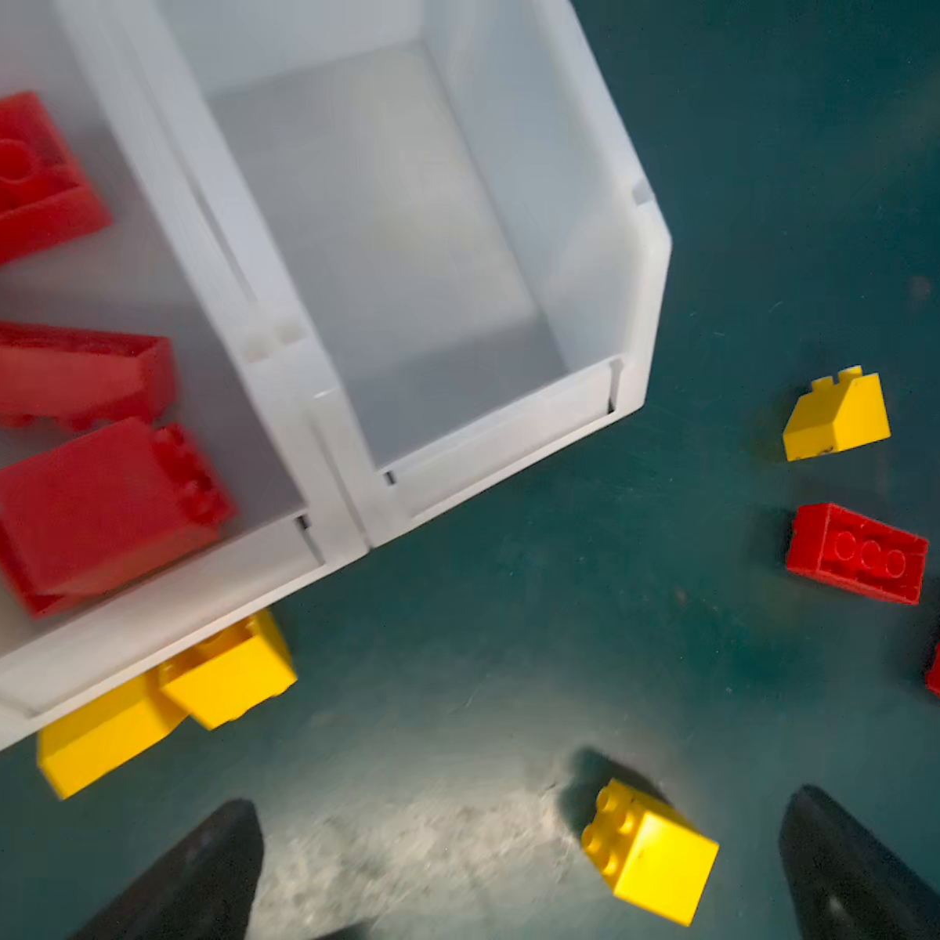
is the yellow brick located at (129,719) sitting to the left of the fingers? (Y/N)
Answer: Y
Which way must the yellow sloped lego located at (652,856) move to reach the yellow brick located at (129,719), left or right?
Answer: left
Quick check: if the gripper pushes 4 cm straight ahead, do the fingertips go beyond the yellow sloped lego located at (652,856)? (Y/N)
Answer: N
